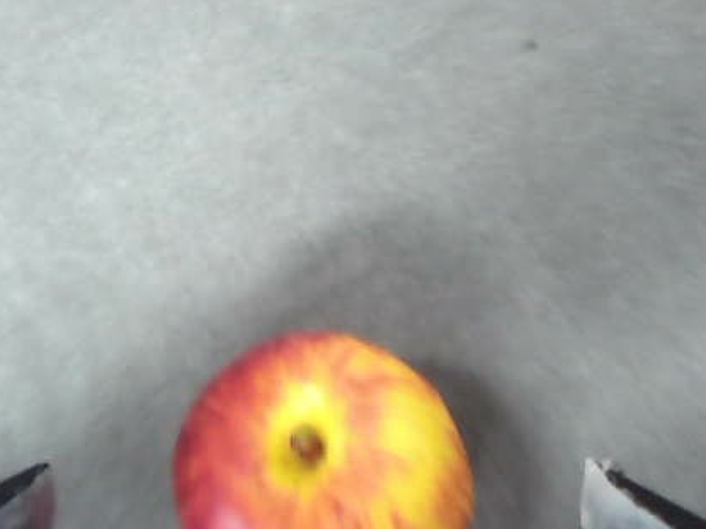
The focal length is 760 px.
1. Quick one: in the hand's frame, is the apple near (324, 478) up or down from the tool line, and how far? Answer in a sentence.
For the arm to point straight at the apple near (324, 478), its up/down shift in the end effector's frame is 0.021 m down.
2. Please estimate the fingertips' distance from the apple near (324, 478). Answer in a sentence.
Measured from the fingertips, the apple near (324, 478) is 0.041 m away.
